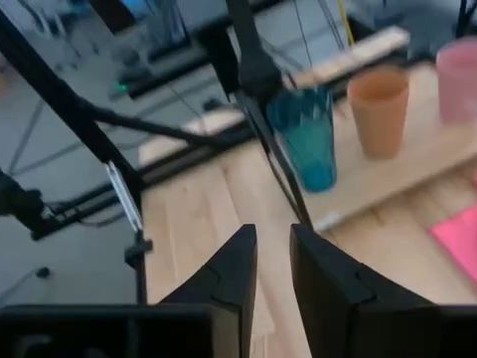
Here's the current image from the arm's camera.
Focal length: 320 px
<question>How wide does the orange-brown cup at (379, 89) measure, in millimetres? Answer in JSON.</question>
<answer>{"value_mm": 73}</answer>
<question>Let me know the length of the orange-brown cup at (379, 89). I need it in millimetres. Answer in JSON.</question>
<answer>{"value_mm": 143}</answer>
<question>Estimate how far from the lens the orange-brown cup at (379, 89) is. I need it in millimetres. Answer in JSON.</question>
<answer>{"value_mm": 493}</answer>
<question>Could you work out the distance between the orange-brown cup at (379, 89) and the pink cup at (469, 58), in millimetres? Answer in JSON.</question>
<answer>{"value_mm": 154}</answer>
